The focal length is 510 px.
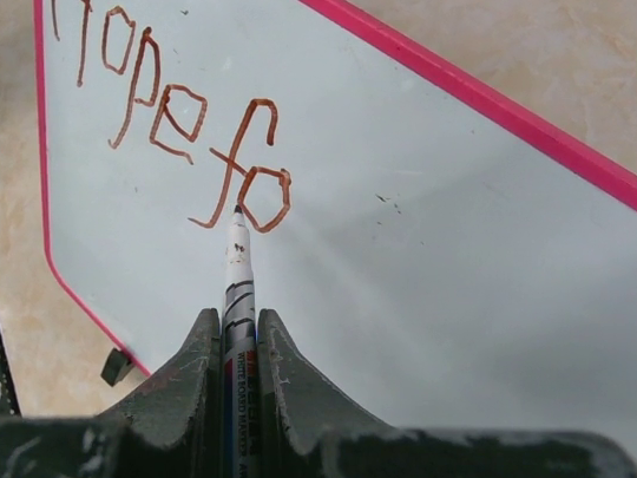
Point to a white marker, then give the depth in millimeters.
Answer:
[237,273], 152 millimeters

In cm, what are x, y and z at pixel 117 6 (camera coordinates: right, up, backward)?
(-8.4, 9.7, -20.6)

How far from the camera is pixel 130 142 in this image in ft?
0.79

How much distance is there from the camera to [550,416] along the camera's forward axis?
6.89 inches

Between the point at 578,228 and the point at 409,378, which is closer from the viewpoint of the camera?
the point at 578,228

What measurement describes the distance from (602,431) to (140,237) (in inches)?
8.71

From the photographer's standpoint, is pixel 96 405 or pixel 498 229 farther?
pixel 96 405

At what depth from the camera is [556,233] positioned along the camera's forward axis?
0.15 m

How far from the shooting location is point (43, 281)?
1.322 feet

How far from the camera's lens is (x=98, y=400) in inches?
14.66

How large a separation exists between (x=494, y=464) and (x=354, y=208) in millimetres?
152

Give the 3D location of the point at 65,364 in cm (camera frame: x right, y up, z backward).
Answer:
(-20.2, -10.0, -38.3)

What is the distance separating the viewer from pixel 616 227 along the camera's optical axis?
0.14 m

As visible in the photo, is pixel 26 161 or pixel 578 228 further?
pixel 26 161

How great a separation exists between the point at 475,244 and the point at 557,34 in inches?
11.77

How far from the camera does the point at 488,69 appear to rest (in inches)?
15.46

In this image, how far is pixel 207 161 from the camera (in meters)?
0.22

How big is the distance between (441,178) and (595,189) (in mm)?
40
